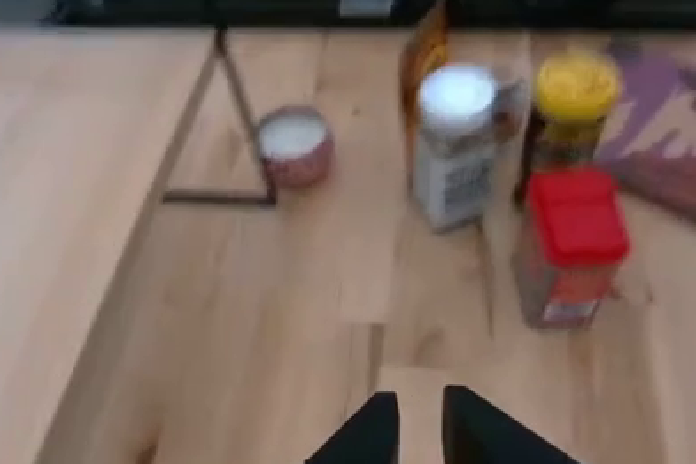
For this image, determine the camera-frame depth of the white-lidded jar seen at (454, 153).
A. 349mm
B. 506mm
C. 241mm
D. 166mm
A.
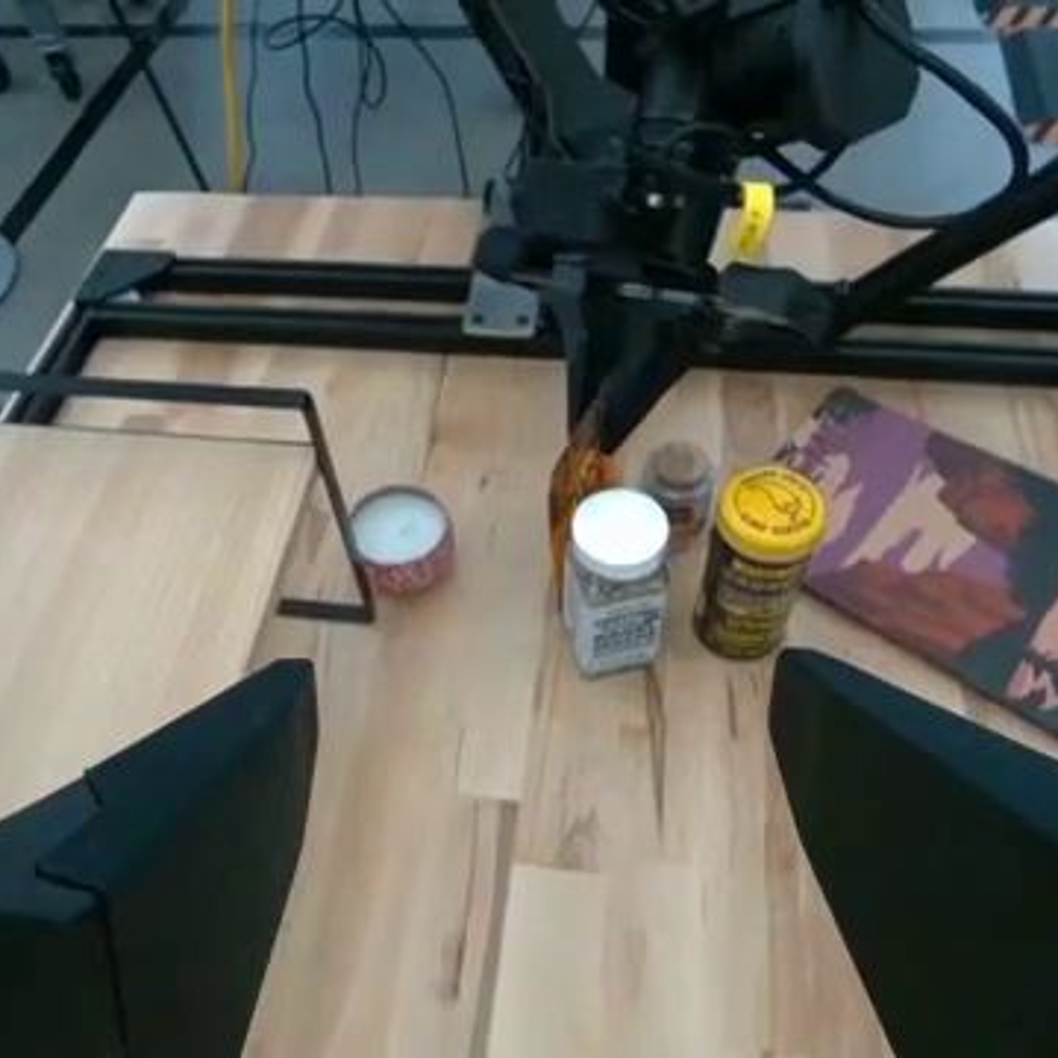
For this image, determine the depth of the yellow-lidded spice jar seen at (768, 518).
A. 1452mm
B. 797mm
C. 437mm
C.
